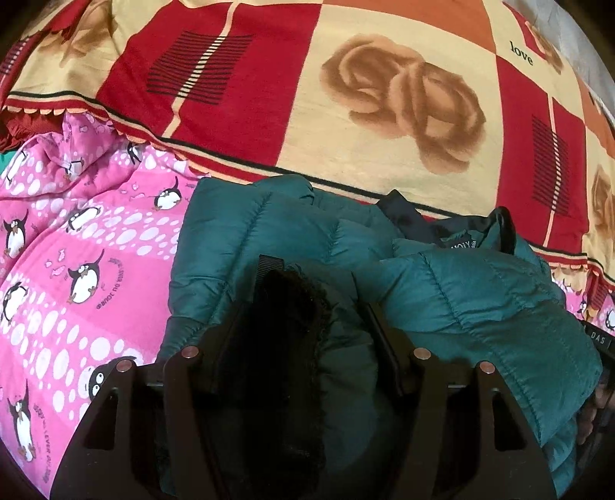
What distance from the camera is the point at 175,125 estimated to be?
0.219 meters

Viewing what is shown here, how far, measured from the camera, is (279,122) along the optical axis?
0.764ft

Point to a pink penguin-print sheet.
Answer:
[77, 262]

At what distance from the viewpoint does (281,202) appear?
14.3 cm

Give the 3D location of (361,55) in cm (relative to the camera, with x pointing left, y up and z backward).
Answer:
(-6.8, 23.7, -20.7)

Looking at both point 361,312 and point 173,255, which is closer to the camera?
point 361,312

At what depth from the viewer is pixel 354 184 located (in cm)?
24.2

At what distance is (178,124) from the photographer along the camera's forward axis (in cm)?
22.0

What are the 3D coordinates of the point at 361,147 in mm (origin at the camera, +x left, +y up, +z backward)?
(-60, 113, -232)

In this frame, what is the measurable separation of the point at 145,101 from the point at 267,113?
6.43 inches

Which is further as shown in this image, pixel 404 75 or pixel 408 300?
pixel 404 75

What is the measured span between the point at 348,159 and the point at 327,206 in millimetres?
73

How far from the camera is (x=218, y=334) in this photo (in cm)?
8.1

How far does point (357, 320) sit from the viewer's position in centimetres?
9.9

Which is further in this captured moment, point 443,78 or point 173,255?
point 443,78

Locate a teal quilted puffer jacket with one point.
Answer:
[473, 308]

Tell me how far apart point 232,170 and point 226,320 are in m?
0.197

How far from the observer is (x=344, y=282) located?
116mm

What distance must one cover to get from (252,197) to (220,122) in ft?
0.518

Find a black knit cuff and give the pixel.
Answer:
(292, 304)
